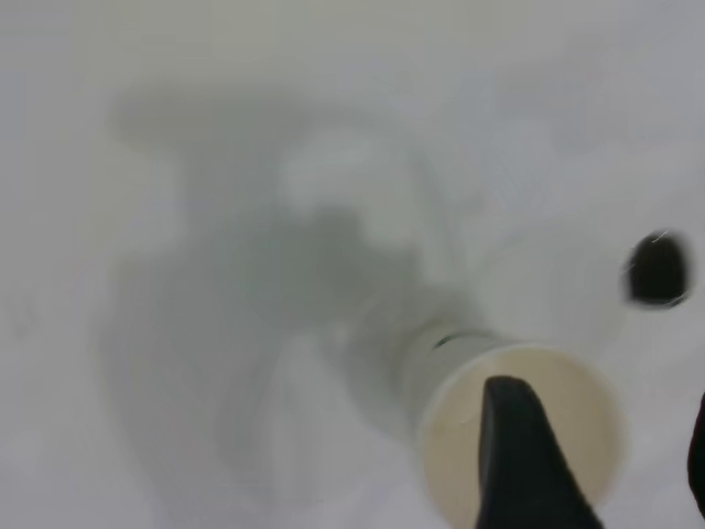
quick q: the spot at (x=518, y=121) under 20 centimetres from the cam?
No
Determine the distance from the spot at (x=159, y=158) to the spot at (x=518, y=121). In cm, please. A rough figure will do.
19 centimetres
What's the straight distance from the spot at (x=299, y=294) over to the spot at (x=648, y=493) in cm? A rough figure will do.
26 centimetres
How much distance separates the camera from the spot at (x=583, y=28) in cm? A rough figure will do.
37 centimetres
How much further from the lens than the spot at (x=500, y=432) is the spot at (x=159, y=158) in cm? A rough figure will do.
24 centimetres
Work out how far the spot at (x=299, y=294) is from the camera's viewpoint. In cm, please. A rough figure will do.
37 centimetres
